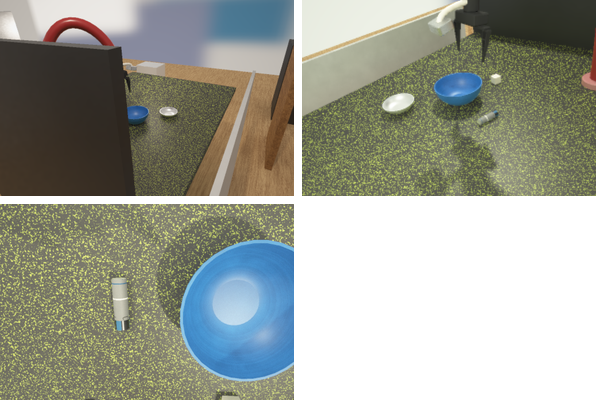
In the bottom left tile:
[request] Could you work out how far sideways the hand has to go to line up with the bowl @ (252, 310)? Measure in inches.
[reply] right: 3.8
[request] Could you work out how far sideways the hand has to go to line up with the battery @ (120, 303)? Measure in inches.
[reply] left: 2.9
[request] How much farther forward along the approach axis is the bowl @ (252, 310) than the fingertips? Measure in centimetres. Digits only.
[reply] 17.3
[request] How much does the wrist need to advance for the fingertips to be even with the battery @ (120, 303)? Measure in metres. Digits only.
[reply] 0.155
